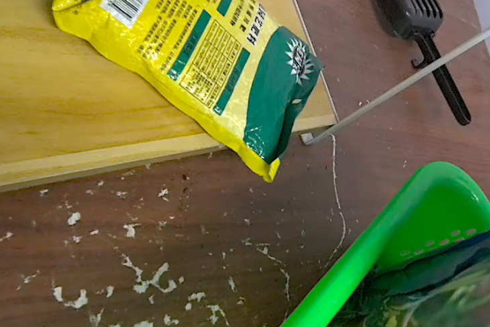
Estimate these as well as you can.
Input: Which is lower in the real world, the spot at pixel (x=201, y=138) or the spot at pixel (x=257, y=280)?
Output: the spot at pixel (x=257, y=280)
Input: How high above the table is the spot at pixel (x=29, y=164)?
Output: roughly 35 mm
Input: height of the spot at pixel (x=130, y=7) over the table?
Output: roughly 62 mm
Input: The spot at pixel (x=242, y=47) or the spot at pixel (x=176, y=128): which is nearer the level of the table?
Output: the spot at pixel (x=176, y=128)
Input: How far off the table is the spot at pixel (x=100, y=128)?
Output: roughly 34 mm
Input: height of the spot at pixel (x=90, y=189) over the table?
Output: roughly 0 mm
